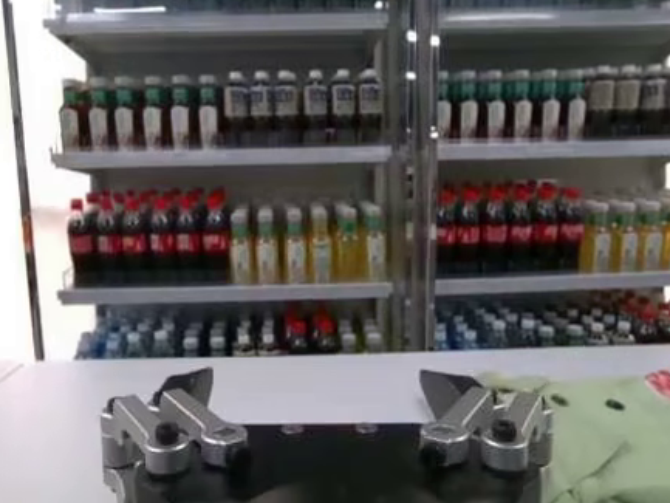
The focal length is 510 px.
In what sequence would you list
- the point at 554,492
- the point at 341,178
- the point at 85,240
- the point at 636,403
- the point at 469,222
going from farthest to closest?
the point at 341,178 → the point at 469,222 → the point at 85,240 → the point at 636,403 → the point at 554,492

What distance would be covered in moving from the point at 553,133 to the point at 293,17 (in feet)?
2.448

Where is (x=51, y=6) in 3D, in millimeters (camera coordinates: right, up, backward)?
(-741, 640, -1265)

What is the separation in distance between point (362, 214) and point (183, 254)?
1.593 feet

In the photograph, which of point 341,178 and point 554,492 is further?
point 341,178

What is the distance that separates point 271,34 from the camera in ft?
4.321

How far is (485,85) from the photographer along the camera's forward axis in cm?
138.1

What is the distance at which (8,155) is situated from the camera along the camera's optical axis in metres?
1.781

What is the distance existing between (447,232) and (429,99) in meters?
0.357

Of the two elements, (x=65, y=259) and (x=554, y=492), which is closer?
(x=554, y=492)

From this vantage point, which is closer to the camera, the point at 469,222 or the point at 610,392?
the point at 610,392

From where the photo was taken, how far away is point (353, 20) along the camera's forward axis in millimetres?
1289

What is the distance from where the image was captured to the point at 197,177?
157.7cm

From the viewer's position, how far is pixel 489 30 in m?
1.389

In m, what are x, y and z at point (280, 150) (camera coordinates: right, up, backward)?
(-0.140, 0.254, -1.288)

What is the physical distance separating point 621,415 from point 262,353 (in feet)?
3.315

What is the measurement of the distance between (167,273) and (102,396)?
831mm

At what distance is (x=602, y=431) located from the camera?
0.430 meters

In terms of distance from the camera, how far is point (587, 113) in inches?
56.31

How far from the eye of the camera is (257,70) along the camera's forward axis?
5.074 ft

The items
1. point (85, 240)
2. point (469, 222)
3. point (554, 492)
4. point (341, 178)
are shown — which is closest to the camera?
point (554, 492)

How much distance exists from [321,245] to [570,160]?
0.930 metres

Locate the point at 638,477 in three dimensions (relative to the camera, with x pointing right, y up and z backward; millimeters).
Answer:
(211, -158, -375)
